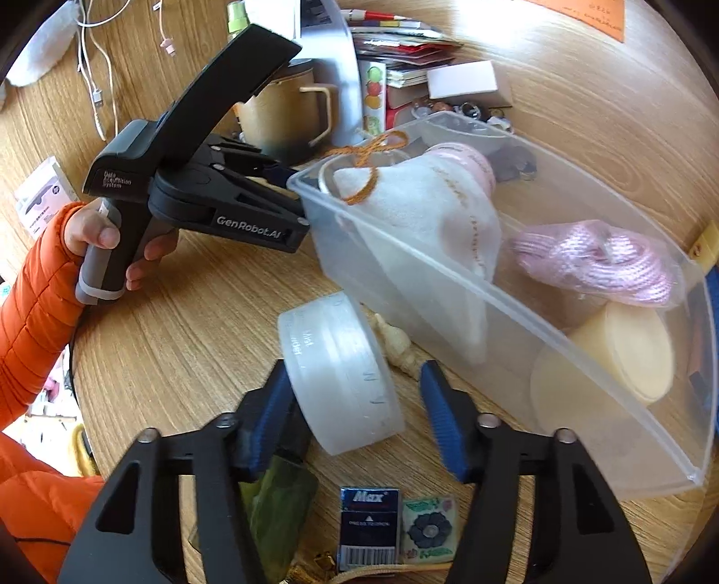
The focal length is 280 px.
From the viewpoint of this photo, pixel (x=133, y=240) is 13 centimetres away.
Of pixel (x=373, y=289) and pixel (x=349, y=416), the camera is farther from pixel (x=373, y=289).
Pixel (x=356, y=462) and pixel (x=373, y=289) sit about 9 centimetres from each other.
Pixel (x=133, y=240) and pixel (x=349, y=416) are 16 centimetres apart.
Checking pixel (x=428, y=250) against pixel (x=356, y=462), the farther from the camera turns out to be pixel (x=356, y=462).
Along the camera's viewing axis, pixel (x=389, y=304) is 14 centimetres out.
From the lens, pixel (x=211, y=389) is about 14 centimetres away.
